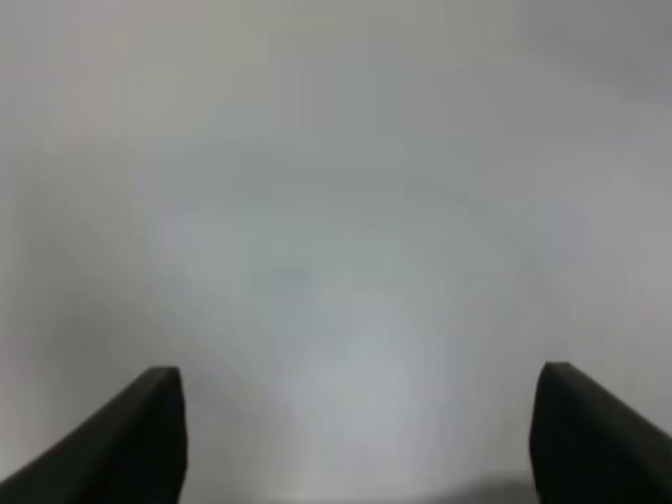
Operator: The point at (358, 230): less than 130 millimetres from camera? Reply YES or NO.
Robot: NO
Operator: What's the additional depth of the point at (426, 44) compared with the point at (549, 395)? Answer in a sentence.
Robot: In this image, the point at (426, 44) is behind the point at (549, 395) by roughly 101 millimetres.
Operator: Which lies at a shorter distance from the camera: the point at (641, 456) or the point at (596, 155)? Answer in a sentence.
Robot: Looking at the point at (641, 456) and the point at (596, 155), what sits nearer the lens is the point at (641, 456).
Operator: the depth at the point at (254, 279)? Answer in a sentence.
Robot: Seen from the camera, the point at (254, 279) lies at a depth of 243 millimetres.
Operator: Looking at this photo, what's the depth of the point at (548, 46)? Answer in a sentence.
Robot: From the lens, the point at (548, 46) is about 216 millimetres away.
Operator: Straight-line distance, the point at (358, 230) to the point at (426, 44)? Answer in a sentence.
Robot: The distance of the point at (358, 230) from the point at (426, 44) is about 69 millimetres.
Operator: How far is the point at (596, 155) away from the point at (549, 395)? Answer in a sentence.
Robot: A string stretched from the point at (596, 155) to the point at (549, 395) would measure 145 millimetres.
